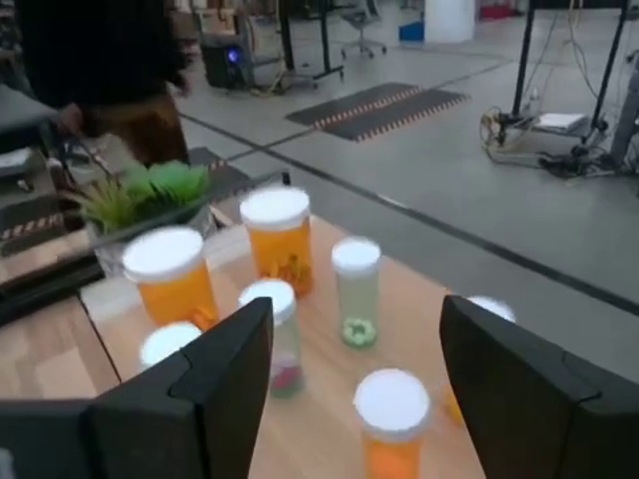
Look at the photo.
Putting the small orange bottle located at <390, 394> and the round white cap located at <276, 206> in a lunchbox without changing their sideways order in the image, on which side does the round white cap located at <276, 206> end up: right or left?
Left.
Reading the photo as a north-up map, which of the round white cap located at <276, 206> or the small orange bottle located at <390, 394> would you reach first when walking in from its northern edge?
The round white cap.
If I want a cropped picture showing the small orange bottle located at <390, 394> without the round white cap located at <276, 206>, should I cut from the left or right side?
Left.
